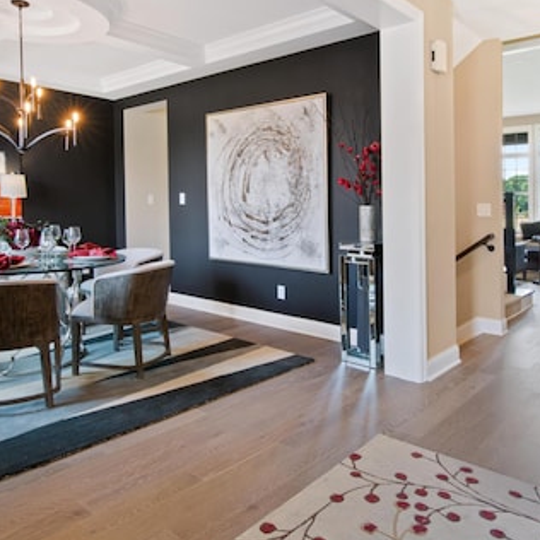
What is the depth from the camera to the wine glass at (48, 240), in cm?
375.0
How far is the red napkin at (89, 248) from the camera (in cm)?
372.7
